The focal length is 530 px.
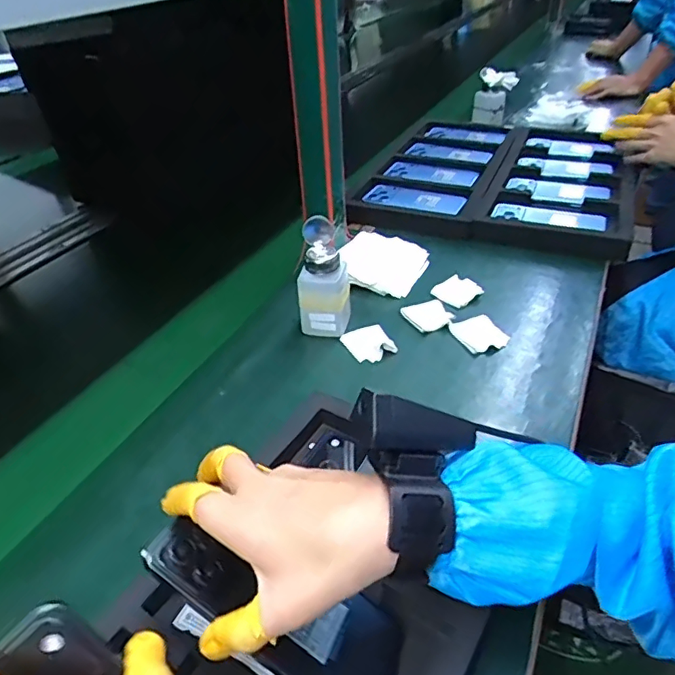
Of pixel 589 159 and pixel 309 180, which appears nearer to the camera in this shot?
pixel 309 180

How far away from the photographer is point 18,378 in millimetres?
1175

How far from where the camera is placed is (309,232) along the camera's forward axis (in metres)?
0.57

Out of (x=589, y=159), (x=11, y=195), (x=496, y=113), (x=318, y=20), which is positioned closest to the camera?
(x=318, y=20)

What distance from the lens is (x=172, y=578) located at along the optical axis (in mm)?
307

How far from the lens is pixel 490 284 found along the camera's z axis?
2.282 ft

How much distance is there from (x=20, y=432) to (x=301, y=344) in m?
0.86

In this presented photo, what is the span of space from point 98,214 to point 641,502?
99.4 cm

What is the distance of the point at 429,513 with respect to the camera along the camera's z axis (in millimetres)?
276

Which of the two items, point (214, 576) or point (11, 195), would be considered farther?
point (11, 195)

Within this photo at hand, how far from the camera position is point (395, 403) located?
0.976 feet

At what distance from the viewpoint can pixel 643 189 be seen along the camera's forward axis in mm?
1430

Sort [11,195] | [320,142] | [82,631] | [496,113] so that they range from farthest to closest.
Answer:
[11,195] → [496,113] → [320,142] → [82,631]

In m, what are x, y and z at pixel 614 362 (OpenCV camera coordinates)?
(0.485, 0.043, 0.929)

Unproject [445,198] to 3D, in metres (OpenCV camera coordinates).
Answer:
(0.172, -0.222, 0.851)

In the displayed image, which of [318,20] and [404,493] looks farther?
[318,20]

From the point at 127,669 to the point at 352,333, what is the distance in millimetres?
415

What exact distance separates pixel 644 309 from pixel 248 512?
2.722 feet

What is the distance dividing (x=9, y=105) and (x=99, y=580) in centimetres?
129.1

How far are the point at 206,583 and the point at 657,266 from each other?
0.91 m

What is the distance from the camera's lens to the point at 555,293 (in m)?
0.67

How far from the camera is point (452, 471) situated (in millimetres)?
311

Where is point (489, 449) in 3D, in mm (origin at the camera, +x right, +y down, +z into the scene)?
(88, 64, 306)
